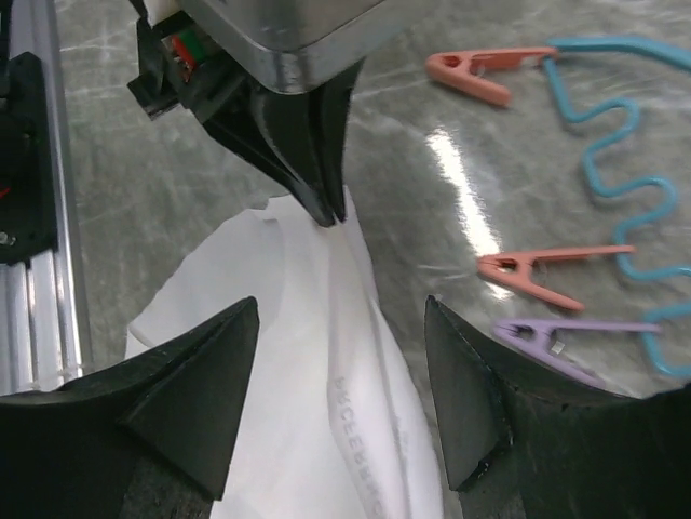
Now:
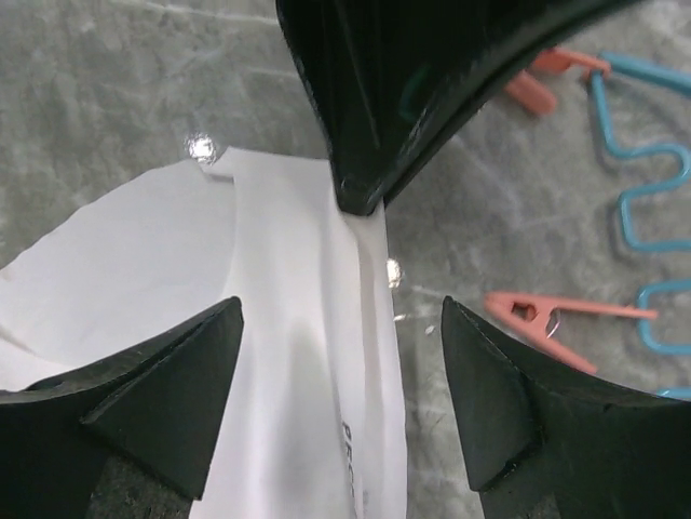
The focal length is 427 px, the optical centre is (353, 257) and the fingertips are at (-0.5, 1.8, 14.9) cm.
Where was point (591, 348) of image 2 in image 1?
[585, 290]
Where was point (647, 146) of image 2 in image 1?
[597, 106]
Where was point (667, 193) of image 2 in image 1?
[633, 139]
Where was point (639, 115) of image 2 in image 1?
[598, 80]
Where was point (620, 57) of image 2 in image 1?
[562, 39]
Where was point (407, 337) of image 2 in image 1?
[421, 306]
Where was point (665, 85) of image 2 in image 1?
[615, 50]
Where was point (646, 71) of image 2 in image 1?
[591, 44]
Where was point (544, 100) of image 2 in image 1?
[499, 93]
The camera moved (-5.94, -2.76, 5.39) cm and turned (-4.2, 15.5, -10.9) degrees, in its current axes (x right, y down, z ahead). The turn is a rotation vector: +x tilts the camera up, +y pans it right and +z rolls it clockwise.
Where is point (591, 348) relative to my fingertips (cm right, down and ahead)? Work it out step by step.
Same point in image 1: (585, 290)
Lens distortion: small
Without the rotation = (585, 290) rotated by (4.2, -15.5, 10.9) degrees = (445, 286)
Parallax in x = 445 - 591 = -146 px
Pixels from centre = 445 - 353 = 92 px
Depth = (focal length * move right - pixels from centre * move ahead) / parallax = (427 * (-5.94) - 92 * 5.39) / (-146) = (-2536.38 - 495.88) / (-146) = -3032.26 / (-146) = 20.8 cm
Right of the camera = (x - centre x) * depth / focal length = (591 - 353) * 20.8 / 427 = 11.6 cm
Down from the camera = (y - centre y) * depth / focal length = (348 - 257) * 20.8 / 427 = 4.4 cm
Offset = (right, down, depth) - fingertips = (11.6, 4.4, 20.8) - (-0.5, 1.8, 14.9) = (12.1, 2.6, 5.9) cm
Between the fingers? no
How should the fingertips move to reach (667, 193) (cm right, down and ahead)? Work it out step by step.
Same point in image 1: (633, 139)
Lens distortion: small
Without the rotation = (633, 139) rotated by (4.2, -15.5, 10.9) degrees = (511, 161)
Parallax in x = 511 - 667 = -156 px
Pixels from centre = 511 - 353 = 158 px
Depth = (focal length * move right - pixels from centre * move ahead) / parallax = (427 * (-5.94) - 158 * 5.39) / (-156) = (-2536.38 - 851.62) / (-156) = -3388 / (-156) = 21.7 cm
Right of the camera ~ 16.2 cm
Down from the camera ~ -3.3 cm
Offset = (right, down, depth) - fingertips = (16.2, -3.3, 21.7) - (-0.5, 1.8, 14.9) = (16.7, -5.1, 6.8) cm
Between the fingers? no
